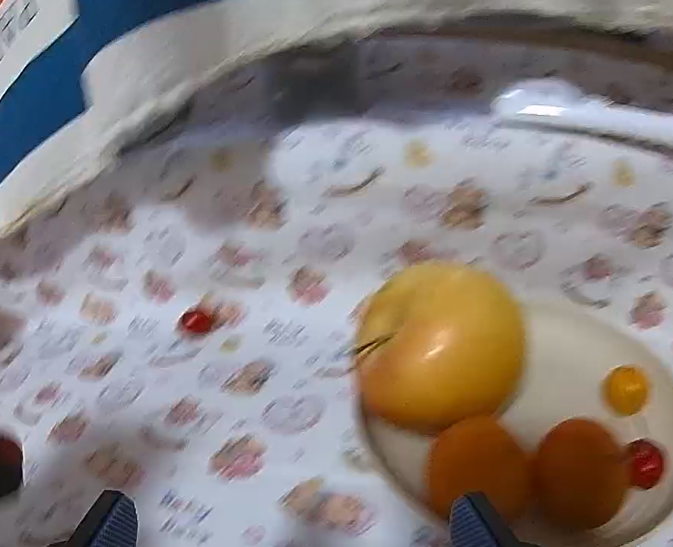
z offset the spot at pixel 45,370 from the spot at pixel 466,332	14.4 cm
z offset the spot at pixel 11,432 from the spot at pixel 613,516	11.4 cm
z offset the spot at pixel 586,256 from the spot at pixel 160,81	7.7 cm
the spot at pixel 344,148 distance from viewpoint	29.3 cm
